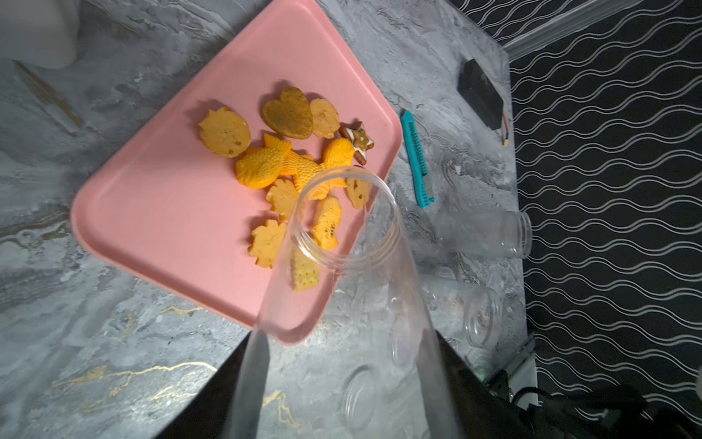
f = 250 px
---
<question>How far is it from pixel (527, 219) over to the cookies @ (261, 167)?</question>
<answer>It comes to 36.4 centimetres.</answer>
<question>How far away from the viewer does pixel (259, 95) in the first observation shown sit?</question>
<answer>Close to 24.9 centimetres.</answer>
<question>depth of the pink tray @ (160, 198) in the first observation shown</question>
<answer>It's about 19.5 centimetres away.</answer>
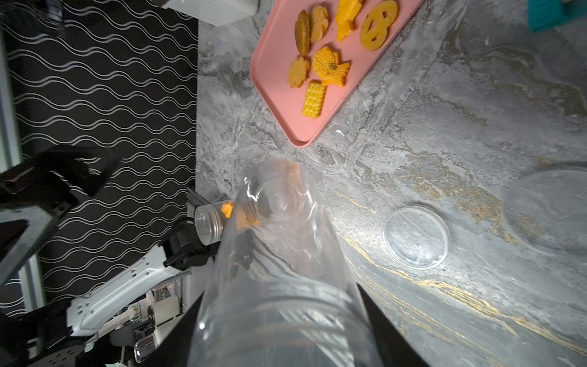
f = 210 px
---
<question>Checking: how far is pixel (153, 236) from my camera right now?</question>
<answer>I'd estimate 71.8 centimetres.</answer>
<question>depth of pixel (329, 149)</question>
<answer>Estimated at 31.2 centimetres.</answer>
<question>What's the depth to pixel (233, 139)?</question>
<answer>About 50.4 centimetres from the camera.</answer>
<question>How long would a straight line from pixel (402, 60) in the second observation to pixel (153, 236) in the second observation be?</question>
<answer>About 82.7 centimetres, straight-line.</answer>
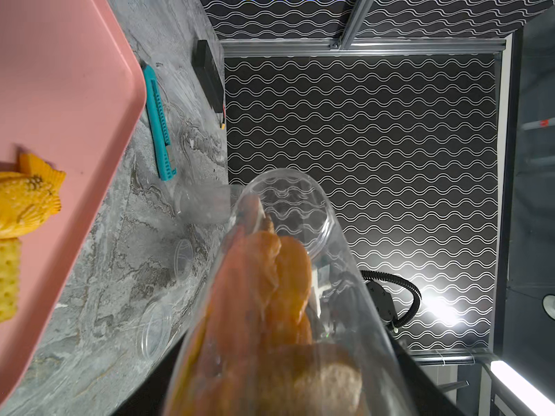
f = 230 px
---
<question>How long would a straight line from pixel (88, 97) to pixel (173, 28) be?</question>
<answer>That's roughly 25.2 centimetres.</answer>
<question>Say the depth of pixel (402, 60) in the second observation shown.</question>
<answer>It's roughly 23.4 centimetres from the lens.</answer>
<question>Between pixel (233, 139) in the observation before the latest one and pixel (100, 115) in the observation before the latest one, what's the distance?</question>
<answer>Close to 37.8 centimetres.</answer>
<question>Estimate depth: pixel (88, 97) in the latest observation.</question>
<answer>21.8 centimetres, roughly.</answer>
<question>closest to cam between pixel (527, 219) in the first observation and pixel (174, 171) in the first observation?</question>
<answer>That's pixel (174, 171) in the first observation.</answer>
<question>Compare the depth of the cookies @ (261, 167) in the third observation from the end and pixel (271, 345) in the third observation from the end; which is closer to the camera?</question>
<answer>I'd say pixel (271, 345) in the third observation from the end.</answer>
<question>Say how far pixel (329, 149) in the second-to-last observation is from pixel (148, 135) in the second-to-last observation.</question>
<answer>Estimated: 59.1 centimetres.</answer>
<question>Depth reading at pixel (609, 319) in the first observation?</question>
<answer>Roughly 54.7 centimetres.</answer>
